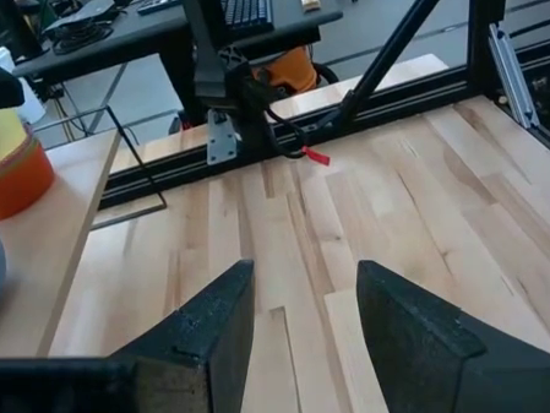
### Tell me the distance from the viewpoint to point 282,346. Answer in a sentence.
In this image, the depth of point 282,346 is roughly 39.5 centimeters.

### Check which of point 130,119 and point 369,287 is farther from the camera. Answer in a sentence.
Out of point 130,119 and point 369,287, the one further from the camera is point 130,119.

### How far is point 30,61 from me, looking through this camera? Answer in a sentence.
The range from the camera to point 30,61 is 96.0 centimeters.

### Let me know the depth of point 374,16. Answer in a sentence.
The distance from the camera to point 374,16 is 318.0 centimeters.

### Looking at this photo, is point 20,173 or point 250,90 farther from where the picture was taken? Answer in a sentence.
Between point 20,173 and point 250,90, the greater distance from the camera belongs to point 250,90.

